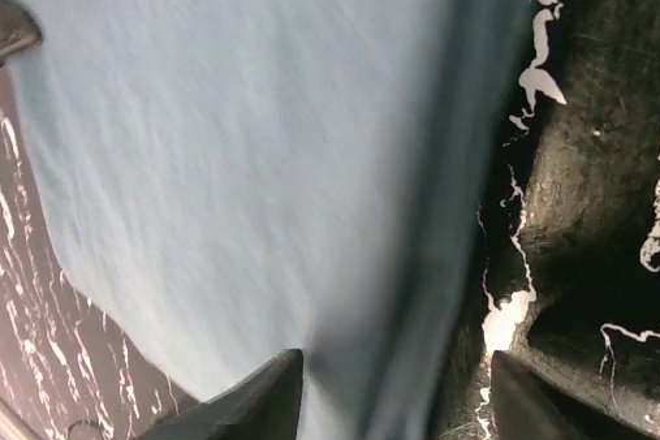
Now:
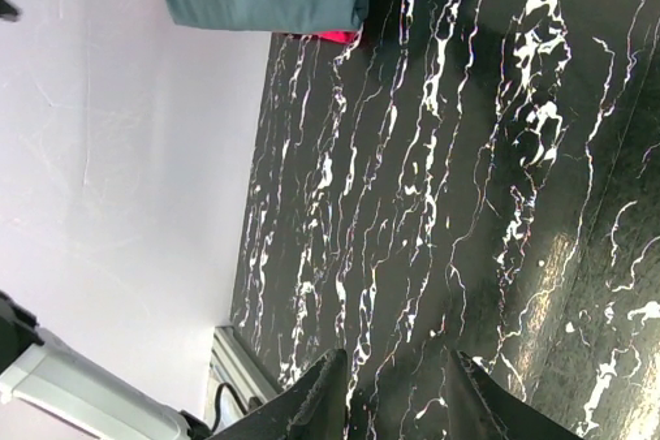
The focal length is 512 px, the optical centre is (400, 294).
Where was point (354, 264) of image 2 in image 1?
[57, 324]
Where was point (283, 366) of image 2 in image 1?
[49, 432]
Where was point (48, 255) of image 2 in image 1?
out of view
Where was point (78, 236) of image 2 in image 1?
out of view
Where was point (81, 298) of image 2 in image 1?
out of view
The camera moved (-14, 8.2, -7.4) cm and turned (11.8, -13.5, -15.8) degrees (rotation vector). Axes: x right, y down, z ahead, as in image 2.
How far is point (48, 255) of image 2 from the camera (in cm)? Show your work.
Match in image 1: out of view, so can't triangulate
Depth ≈ 71.9 cm
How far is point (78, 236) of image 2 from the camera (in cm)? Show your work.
Match in image 1: out of view, so can't triangulate
Depth ≈ 73.0 cm
